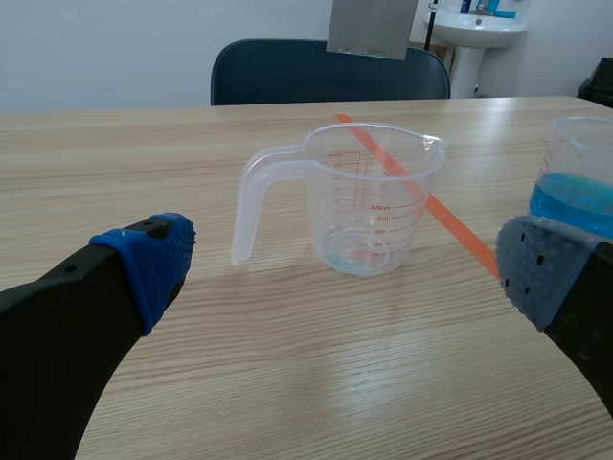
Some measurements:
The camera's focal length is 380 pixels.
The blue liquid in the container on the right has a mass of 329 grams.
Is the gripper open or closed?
The gripper is open.
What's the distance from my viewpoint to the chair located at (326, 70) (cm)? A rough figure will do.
65
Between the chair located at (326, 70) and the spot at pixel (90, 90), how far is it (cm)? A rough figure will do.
54
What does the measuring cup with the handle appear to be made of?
It appears to be made of clear plastic.
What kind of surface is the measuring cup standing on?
A light wood-grain tabletop
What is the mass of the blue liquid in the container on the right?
329 grams
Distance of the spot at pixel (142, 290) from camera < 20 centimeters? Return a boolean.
true
